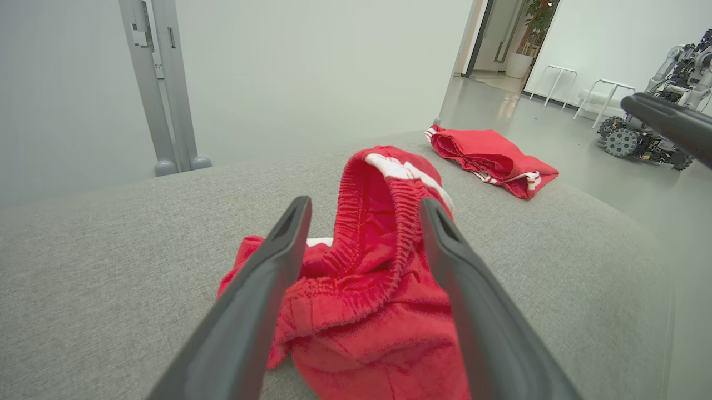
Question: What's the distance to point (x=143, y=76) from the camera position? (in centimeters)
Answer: 49.3 centimeters.

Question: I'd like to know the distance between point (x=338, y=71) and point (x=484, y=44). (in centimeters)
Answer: 423.1 centimeters.

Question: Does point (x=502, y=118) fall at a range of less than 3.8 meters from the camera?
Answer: Yes.

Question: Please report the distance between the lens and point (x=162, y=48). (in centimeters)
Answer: 48.6 centimeters.

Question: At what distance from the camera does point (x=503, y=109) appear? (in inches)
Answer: 109.0 inches.

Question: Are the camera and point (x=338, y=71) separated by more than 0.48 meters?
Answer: Yes.

